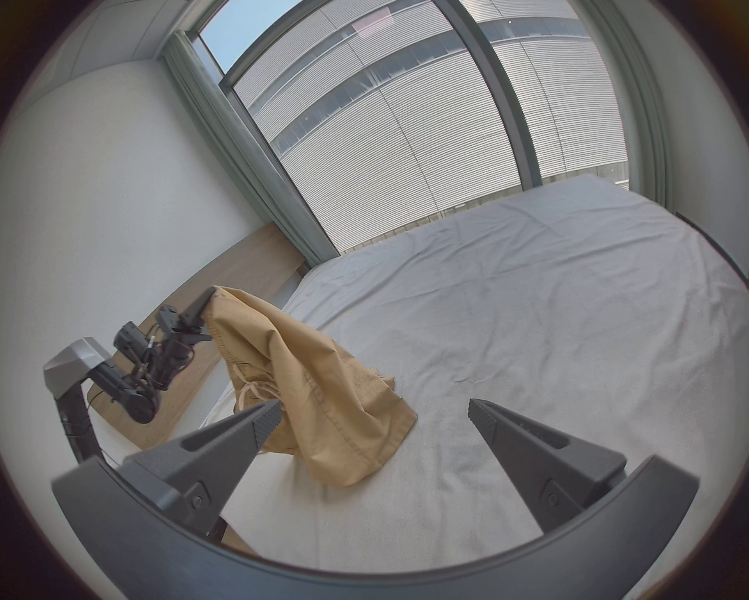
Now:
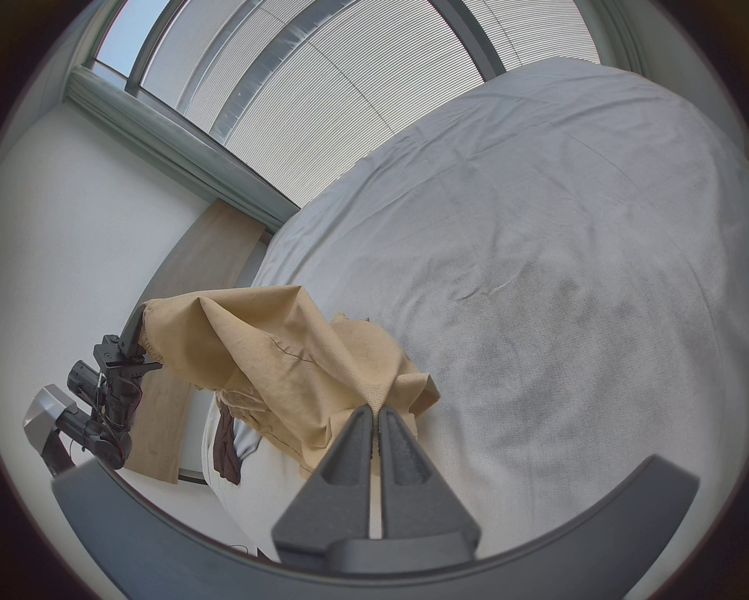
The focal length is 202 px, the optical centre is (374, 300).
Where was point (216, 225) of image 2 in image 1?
[265, 245]
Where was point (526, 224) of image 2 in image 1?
[508, 344]
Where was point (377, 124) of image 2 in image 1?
[425, 204]
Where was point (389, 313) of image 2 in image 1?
[409, 378]
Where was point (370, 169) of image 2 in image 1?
[411, 249]
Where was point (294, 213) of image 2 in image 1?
[333, 257]
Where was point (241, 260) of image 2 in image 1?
[277, 284]
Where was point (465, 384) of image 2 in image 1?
[448, 431]
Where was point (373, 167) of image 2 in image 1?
[414, 248]
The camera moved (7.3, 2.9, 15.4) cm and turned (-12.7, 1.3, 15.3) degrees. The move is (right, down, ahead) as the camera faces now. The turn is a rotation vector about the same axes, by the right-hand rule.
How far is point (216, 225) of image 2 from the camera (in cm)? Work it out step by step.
In image 1: (265, 245)
Lens distortion: too large to triangulate
Depth ≈ 98.1 cm
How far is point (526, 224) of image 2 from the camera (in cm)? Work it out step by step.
In image 1: (508, 344)
Lens distortion: too large to triangulate
Depth ≈ 20.6 cm
